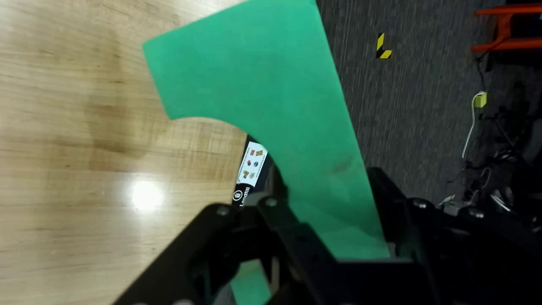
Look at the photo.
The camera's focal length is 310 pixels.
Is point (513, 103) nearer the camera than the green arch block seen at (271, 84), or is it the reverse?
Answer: the green arch block seen at (271, 84)
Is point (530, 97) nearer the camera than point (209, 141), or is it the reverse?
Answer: point (209, 141)
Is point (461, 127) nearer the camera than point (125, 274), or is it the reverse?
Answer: point (125, 274)
